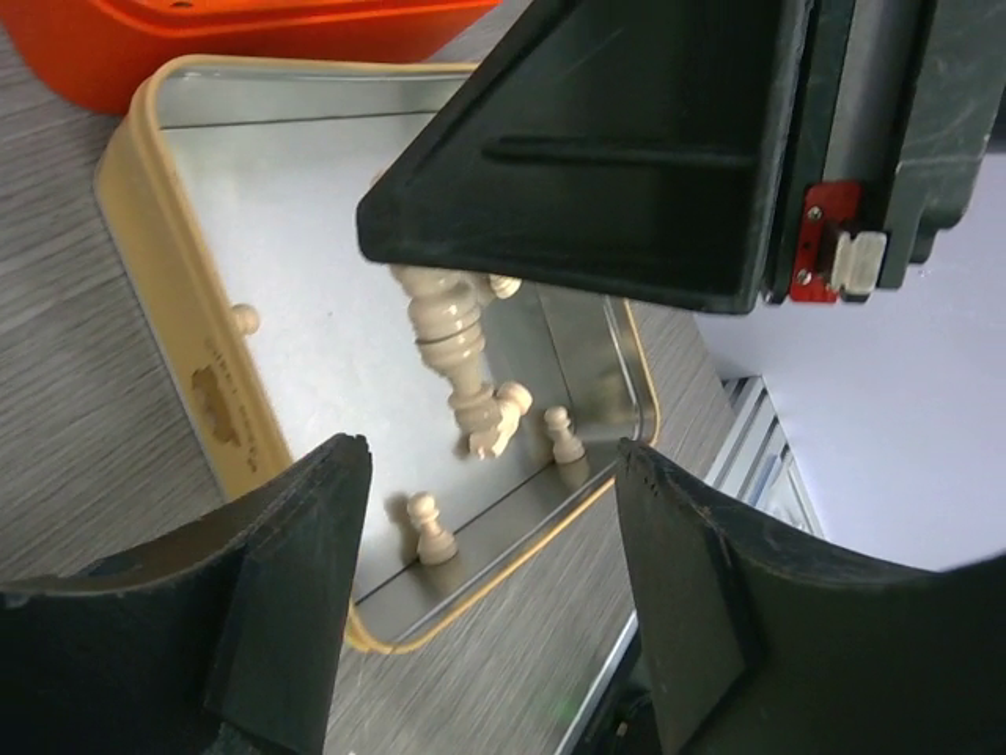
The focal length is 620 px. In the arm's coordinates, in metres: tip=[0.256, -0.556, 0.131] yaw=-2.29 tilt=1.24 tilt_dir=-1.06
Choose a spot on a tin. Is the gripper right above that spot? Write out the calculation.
Tin: at (301, 236)
Spot straight below the gripper: (284, 479)
Error right in the picture ≈ -0.005 m (as if seen from straight overhead; perspective puts the point's pixel right of the landing spot)
Error up in the picture ≈ 0.092 m
Picture right, in the arm's axes = (cos(yaw), sin(yaw)) = (cos(-2.29), sin(-2.29)) = (-0.659, -0.752)
Picture up, in the arm's axes = (-sin(yaw), cos(yaw)) = (0.752, -0.659)
Move = error right × picture right + error up × picture up = -0.005 × (-0.659, -0.752) + 0.092 × (0.752, -0.659) = (0.072, -0.057) m
New position = tip + move = (0.256, -0.556) + (0.072, -0.057) = (0.328, -0.613) m
Length of the move = √(0.072² + (-0.057)²) = 0.092 m
Lined up (within 0.02 m)? 0.092 ≥ 0.02, so no
